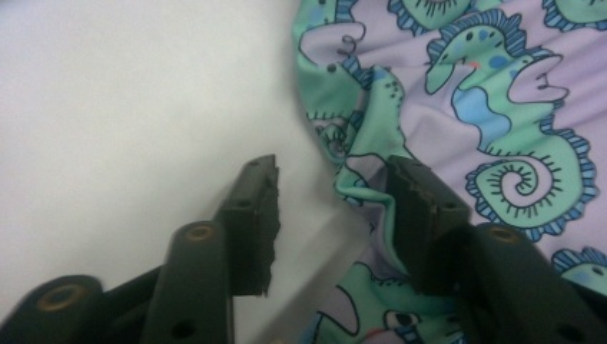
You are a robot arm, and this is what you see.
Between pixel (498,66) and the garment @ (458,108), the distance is 2.7 cm.
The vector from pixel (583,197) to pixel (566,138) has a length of 2.2 cm.
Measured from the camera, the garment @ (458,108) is 11.6 cm away.
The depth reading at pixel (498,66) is 12.2 cm.
